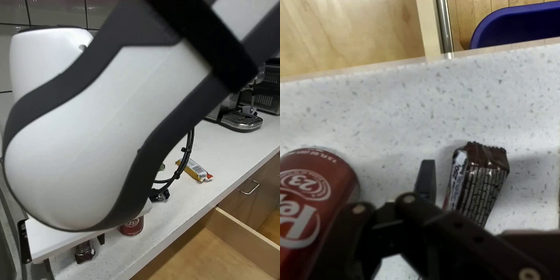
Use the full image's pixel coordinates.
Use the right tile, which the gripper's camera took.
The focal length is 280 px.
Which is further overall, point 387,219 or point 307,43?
point 307,43

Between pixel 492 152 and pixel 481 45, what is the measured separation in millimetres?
390

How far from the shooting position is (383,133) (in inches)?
7.32

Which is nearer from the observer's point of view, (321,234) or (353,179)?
(321,234)

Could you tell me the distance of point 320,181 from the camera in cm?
16.3

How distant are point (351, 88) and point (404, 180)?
0.069 metres

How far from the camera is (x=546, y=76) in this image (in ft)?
0.533

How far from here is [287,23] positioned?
31.4 cm

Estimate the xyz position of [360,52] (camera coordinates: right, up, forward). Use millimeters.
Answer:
(-64, 95, 319)

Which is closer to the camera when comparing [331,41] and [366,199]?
[366,199]

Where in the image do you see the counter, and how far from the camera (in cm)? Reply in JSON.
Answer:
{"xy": [510, 97], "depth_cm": 17.0}

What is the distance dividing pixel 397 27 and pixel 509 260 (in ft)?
0.923

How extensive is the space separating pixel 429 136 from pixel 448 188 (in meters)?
0.036

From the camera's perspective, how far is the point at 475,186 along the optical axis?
0.542 feet

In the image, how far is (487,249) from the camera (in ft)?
0.252

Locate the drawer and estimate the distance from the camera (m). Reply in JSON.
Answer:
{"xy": [316, 34], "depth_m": 0.316}

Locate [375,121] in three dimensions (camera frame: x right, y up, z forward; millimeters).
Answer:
(-27, 12, 183)

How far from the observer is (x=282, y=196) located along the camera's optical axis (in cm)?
14.2

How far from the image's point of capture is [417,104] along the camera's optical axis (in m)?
0.176

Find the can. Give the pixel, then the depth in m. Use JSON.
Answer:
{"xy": [284, 206], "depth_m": 0.137}
